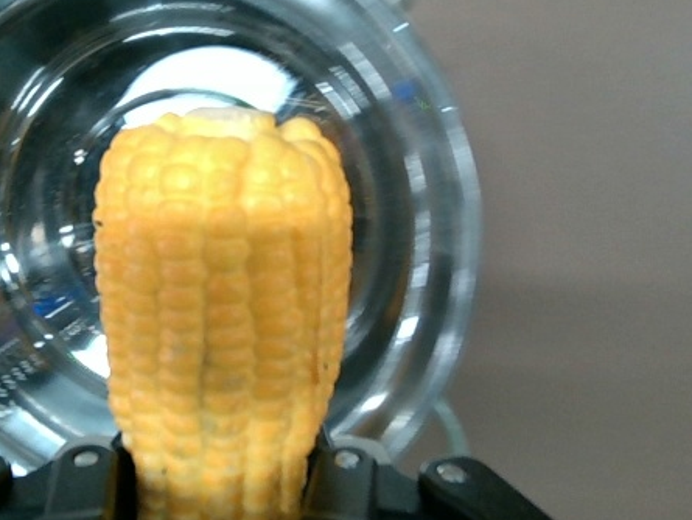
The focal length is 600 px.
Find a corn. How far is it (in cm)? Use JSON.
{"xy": [221, 215], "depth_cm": 9.7}
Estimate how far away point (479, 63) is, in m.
0.336
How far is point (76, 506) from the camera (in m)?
0.101
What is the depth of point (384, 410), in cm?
22.2
